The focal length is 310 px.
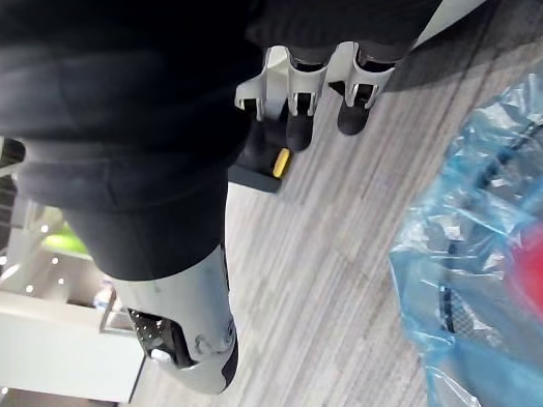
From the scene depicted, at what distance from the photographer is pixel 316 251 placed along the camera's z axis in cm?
85.5

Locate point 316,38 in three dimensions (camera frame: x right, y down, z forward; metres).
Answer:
(0.009, -0.033, 0.062)

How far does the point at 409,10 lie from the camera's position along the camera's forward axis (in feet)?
0.192

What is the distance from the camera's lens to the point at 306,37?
61 mm

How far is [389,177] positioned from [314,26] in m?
0.637

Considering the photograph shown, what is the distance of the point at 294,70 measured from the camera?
0.381 feet

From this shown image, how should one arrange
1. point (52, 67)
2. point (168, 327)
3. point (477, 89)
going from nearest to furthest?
1. point (52, 67)
2. point (168, 327)
3. point (477, 89)

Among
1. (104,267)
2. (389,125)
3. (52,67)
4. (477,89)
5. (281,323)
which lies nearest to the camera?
(52,67)

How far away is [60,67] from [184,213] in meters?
0.028

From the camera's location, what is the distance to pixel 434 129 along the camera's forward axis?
566 millimetres

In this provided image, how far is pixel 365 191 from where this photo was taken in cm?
71.8

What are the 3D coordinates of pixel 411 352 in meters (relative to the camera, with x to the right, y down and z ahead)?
(0.210, 0.224, 0.484)

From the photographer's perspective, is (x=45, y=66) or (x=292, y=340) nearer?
(x=45, y=66)

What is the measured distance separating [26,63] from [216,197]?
34 millimetres

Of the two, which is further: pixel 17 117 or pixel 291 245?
pixel 291 245

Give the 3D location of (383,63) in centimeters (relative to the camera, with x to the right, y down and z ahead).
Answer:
(3.7, -4.6, 10.5)

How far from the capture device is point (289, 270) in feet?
3.149

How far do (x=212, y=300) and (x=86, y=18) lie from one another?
0.076 meters

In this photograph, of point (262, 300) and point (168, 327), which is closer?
point (168, 327)

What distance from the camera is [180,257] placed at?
0.213 feet

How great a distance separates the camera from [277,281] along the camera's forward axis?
1.018 m

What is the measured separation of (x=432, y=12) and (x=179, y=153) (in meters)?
0.059

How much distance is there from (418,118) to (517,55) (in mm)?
181
